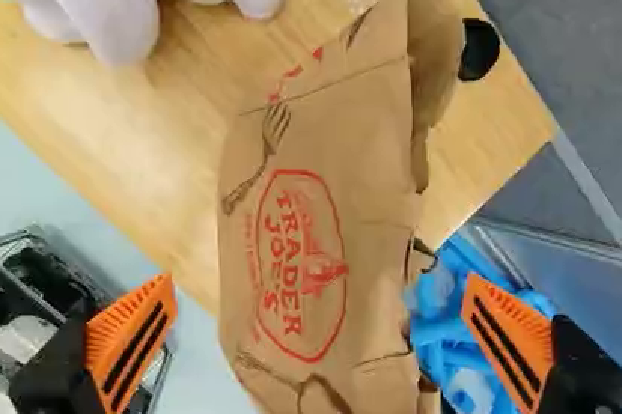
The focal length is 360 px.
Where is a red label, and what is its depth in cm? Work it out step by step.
Pixel: (298, 243)
Edge pixels: (300, 170), (300, 359)
Apparent size = 359 - 170 = 189 px
Real size: about 17.5 cm
Depth = focal length * real size / apparent size = 360 * 17.5 / 189 = 33.3 cm
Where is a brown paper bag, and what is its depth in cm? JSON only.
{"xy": [326, 160], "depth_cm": 27.9}
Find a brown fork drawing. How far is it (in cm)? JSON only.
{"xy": [277, 115], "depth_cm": 30.0}
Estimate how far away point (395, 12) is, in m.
0.202
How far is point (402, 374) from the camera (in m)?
0.240
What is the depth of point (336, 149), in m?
0.263
